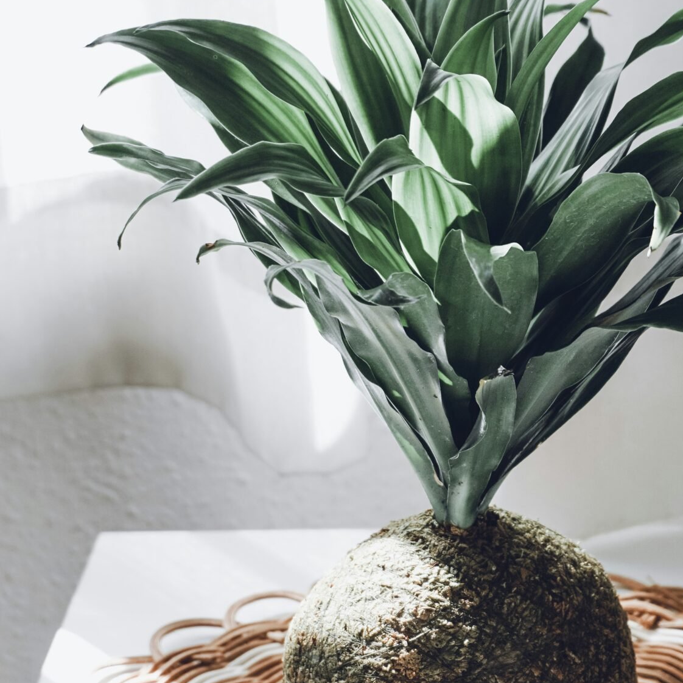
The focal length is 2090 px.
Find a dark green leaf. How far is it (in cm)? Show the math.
Position in the image: (217, 84)
Edge pixels: (109, 33), (313, 145)
Apparent size = sqrt((313 - 109)^2 + (145 - 33)^2) = 233 px
Physical size: about 7.8 cm
Distance = focal length * physical size / apparent size = 2090 * 7.8 / 233 = 70.0 cm
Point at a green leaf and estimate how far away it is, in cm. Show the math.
Position in the image: (378, 353)
Edge pixels: (299, 260), (455, 450)
Apparent size = sqrt((455 - 299)^2 + (450 - 260)^2) = 246 px
Physical size: about 8.3 cm
Distance = focal length * physical size / apparent size = 2090 * 8.3 / 246 = 70.5 cm
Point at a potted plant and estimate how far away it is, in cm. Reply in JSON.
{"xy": [481, 336], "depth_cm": 68.8}
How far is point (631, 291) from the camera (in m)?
0.710
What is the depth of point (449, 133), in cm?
68.2
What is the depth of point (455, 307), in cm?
67.9
